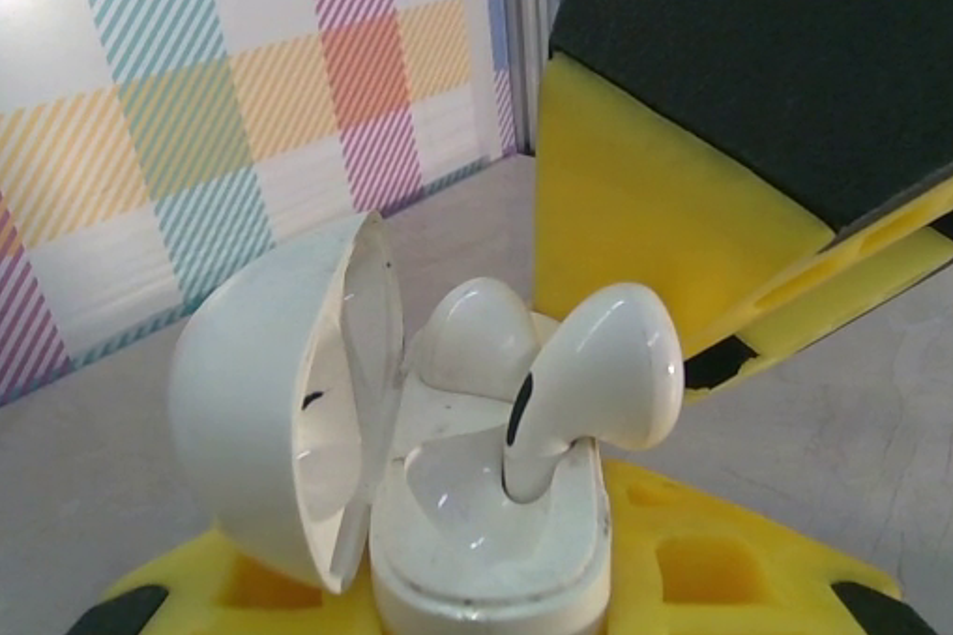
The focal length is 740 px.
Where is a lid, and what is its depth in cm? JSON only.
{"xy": [283, 377], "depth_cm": 5.4}
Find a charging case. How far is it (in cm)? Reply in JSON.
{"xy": [321, 450], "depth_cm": 6.2}
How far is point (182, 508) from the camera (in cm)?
36.9
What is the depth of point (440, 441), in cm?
6.9
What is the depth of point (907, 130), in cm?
6.5
